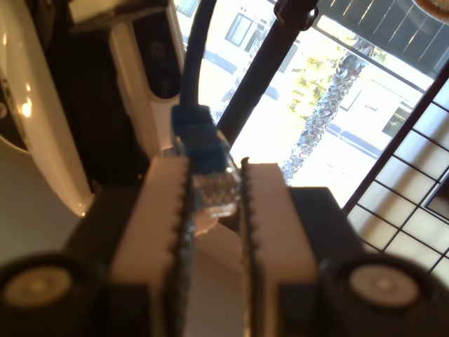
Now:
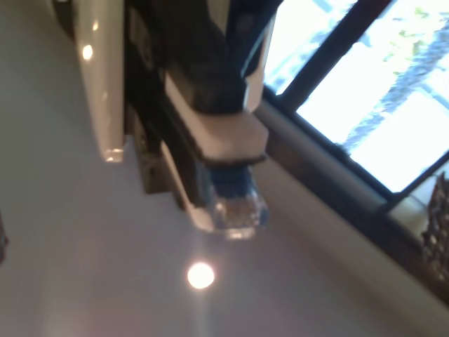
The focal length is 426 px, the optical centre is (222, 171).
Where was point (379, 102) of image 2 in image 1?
[295, 146]
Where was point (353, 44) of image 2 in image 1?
[263, 97]
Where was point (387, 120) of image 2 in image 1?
[306, 161]
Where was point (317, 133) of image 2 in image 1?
hidden
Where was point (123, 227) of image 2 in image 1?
hidden
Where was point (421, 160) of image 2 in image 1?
[343, 193]
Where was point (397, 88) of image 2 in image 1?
[308, 131]
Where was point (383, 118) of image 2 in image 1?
[301, 160]
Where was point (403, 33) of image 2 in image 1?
[304, 82]
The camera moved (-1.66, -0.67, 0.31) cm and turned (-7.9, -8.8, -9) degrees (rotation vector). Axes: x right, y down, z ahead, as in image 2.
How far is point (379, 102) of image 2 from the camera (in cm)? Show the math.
Same point in image 1: (295, 146)
Lens distortion: small
Without the rotation = (295, 146) rotated by (7.9, 8.8, 9) degrees = (374, 102)
Parallax in x = 374 - 379 = -5 px, too small to triangulate
Depth: about 231.5 cm
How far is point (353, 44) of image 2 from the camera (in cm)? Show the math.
Same point in image 1: (263, 97)
Lens distortion: small
Without the rotation = (263, 97) rotated by (7.9, 8.8, 9) degrees = (350, 45)
Parallax in x = 350 - 353 = -3 px, too small to triangulate
Depth: about 223.5 cm
